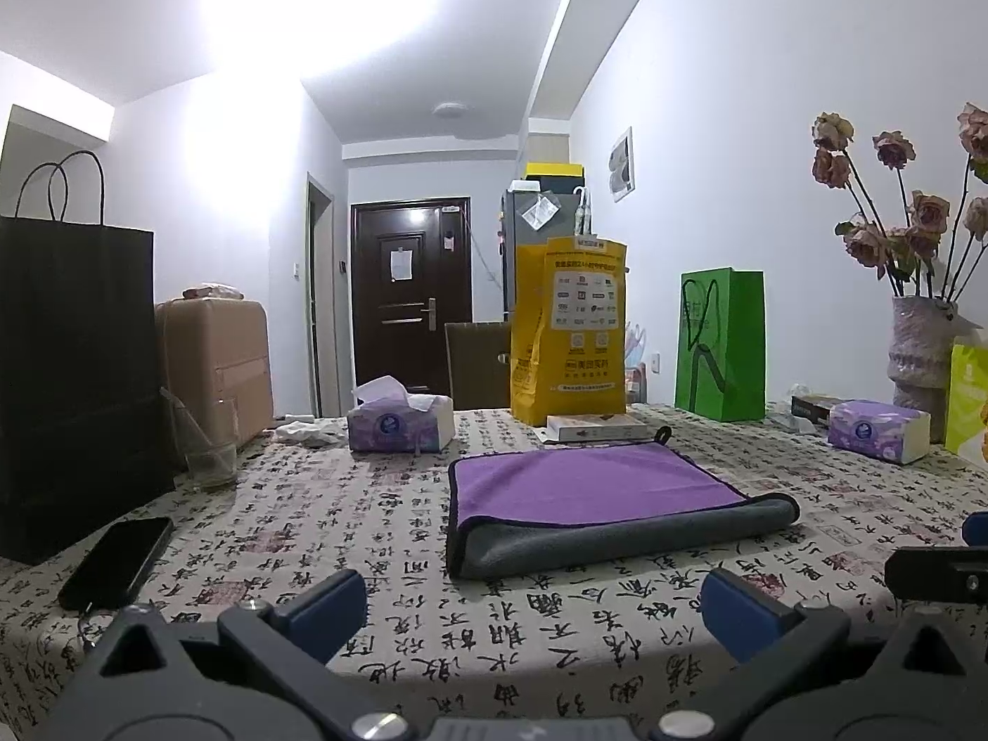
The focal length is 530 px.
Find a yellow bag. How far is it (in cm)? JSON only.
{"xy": [567, 326], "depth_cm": 82.6}
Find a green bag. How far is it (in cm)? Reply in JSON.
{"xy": [719, 380], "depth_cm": 89.1}
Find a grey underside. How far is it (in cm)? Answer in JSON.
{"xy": [496, 548], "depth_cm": 37.4}
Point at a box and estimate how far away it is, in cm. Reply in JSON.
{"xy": [872, 428], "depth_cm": 62.3}
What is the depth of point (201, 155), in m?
2.435
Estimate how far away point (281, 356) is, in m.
3.043
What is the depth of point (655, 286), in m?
2.305
